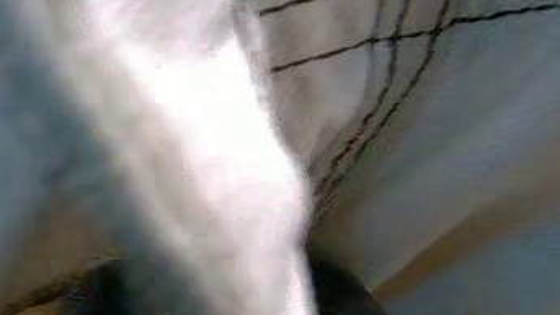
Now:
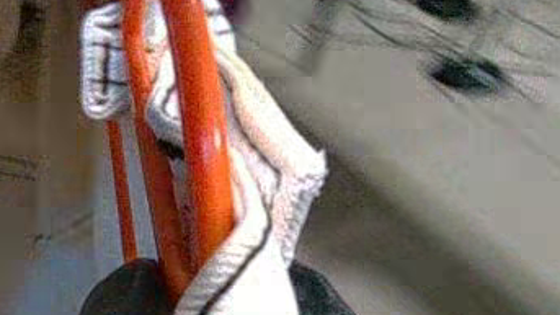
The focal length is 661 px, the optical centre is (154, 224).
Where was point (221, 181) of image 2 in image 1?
moved
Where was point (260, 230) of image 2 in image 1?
moved
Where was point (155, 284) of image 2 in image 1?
on the gripper
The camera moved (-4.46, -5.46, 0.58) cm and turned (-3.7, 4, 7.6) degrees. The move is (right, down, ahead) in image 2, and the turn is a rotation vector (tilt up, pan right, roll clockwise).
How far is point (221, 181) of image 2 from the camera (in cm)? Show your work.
Match in image 1: it moved, so can't triangulate
Depth ≈ 6.5 cm
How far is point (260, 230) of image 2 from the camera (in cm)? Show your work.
Match in image 1: it moved, so can't triangulate
Depth ≈ 6.3 cm
